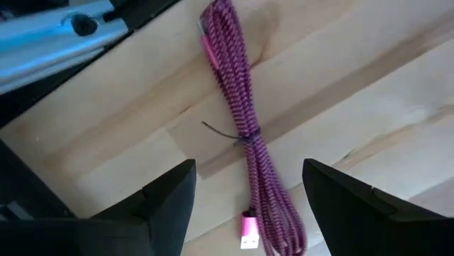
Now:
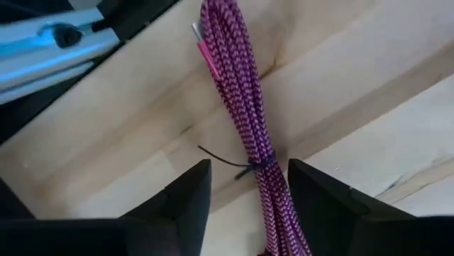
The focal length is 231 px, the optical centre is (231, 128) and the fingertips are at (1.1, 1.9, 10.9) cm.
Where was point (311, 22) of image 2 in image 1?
[293, 22]
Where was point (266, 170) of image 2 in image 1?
[253, 142]
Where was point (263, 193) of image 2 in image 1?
[250, 162]
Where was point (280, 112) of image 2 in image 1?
[264, 96]
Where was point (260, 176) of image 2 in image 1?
[248, 146]
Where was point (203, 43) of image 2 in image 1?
[206, 38]
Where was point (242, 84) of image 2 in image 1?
[237, 73]
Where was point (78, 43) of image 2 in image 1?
[94, 31]
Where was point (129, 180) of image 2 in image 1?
[133, 153]
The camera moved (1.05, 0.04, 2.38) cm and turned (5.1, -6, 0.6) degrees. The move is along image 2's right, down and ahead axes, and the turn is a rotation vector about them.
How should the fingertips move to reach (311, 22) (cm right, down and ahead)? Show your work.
In image 1: (293, 22)
Lens distortion: small
Without the rotation = (293, 22) rotated by (-5.1, 6, -0.6) degrees = (316, 42)
Shift in y = 42 - 22 = 20 px
Pixels from centre = 42 - 128 = -86 px
Depth = (focal length * move down - pixels from centre * move ahead) / shift = (231 * 0.04 - (-86) * 2.38) / 20 = (9.24 - (-204.68)) / 20 = 213.92 / 20 = 10.7 cm
Right of the camera = (x - centre x) * depth / focal length = (311 - 231) * 10.7 / 231 = 3.7 cm
Down from the camera = (y - centre y) * depth / focal length = (22 - 128) * 10.7 / 231 = -4.9 cm
Offset = (right, down, depth) - fingertips = (3.7, -4.9, 10.7) - (1.1, 1.9, 10.9) = (2.6, -6.8, -0.2) cm
Would the fingertips close on that exact spot? no
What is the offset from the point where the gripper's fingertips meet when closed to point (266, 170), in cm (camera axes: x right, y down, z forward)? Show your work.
In image 1: (253, 142)
Lens distortion: small
Without the rotation = (253, 142) rotated by (-5.1, 6, -0.6) degrees = (278, 163)
Shift in x = 278 - 266 = 12 px
Pixels from centre = 278 - 231 = 47 px
Depth = (focal length * move right - pixels from centre * move ahead) / shift = (231 * 1.05 - 47 * 2.38) / 12 = (242.55 - 111.86) / 12 = 130.69 / 12 = 10.9 cm
Right of the camera = (x - centre x) * depth / focal length = (266 - 231) * 10.9 / 231 = 1.7 cm
Down from the camera = (y - centre y) * depth / focal length = (170 - 128) * 10.9 / 231 = 2.0 cm
Offset = (right, down, depth) - fingertips = (1.7, 2.0, 10.9) - (1.1, 1.9, 10.9) = (0.6, 0.1, 0.0) cm
Would the fingertips close on that exact spot? yes
